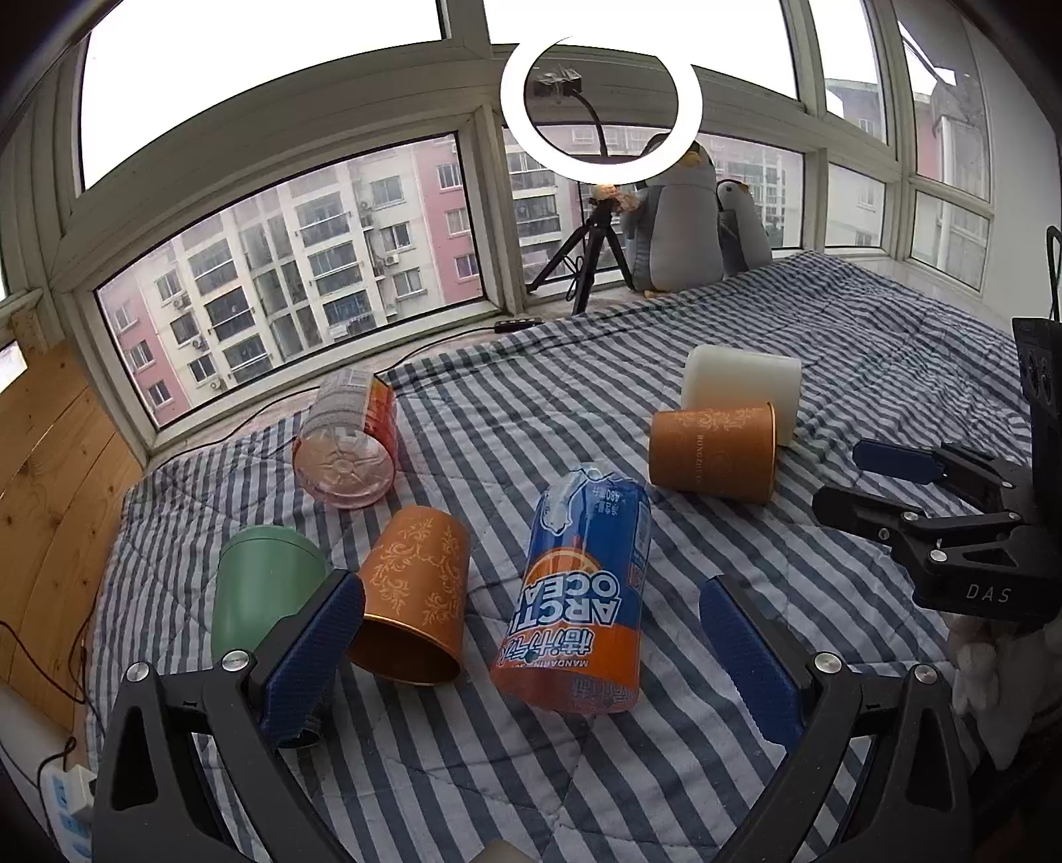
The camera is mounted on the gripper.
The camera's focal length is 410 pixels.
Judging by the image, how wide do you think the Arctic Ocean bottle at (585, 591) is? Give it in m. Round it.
Approximately 0.05 m
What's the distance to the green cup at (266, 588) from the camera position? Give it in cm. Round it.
Approximately 17 cm
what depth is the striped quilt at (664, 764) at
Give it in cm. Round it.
Approximately 14 cm
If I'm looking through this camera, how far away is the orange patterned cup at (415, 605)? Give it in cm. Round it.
Approximately 17 cm
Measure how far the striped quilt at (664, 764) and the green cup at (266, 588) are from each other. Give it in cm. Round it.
Approximately 22 cm
